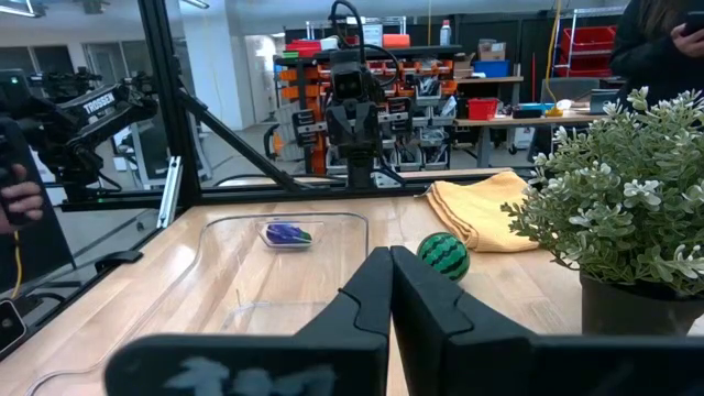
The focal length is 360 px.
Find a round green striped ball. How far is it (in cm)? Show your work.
Position in the image: (443, 252)
Endpoints: (425, 238), (468, 269)
Span in pixels = √((468 - 425)² + (269 - 238)²) = 53 px
Real span ≈ 5.9 cm
Distance from the camera = focal length × real span / span in pixels = 360 × 5.9 / 53 = 40.1 cm
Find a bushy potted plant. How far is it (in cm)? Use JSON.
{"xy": [609, 212], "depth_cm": 23.5}
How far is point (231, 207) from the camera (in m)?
0.71
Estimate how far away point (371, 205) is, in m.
0.68
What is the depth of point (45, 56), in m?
3.54
